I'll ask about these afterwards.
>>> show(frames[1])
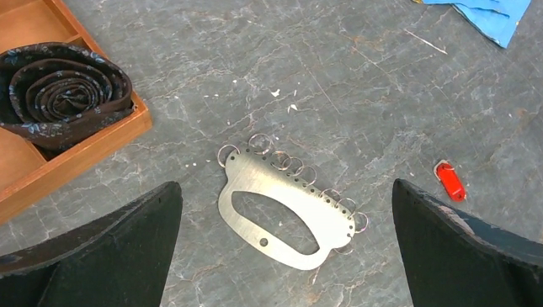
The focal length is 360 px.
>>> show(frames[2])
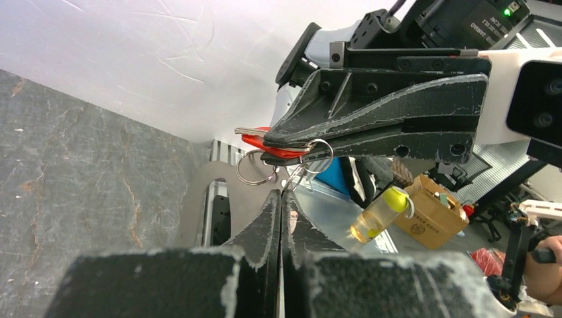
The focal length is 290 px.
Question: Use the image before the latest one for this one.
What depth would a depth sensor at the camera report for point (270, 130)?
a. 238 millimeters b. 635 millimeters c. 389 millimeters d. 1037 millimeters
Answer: c.

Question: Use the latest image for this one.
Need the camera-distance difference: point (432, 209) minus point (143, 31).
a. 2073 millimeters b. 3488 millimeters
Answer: a.

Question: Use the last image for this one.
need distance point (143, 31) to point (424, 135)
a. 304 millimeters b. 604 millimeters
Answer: b.

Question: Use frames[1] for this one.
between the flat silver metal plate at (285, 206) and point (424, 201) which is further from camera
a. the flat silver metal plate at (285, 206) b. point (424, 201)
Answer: a.

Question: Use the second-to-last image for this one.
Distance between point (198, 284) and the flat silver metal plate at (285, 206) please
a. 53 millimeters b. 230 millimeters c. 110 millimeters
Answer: c.

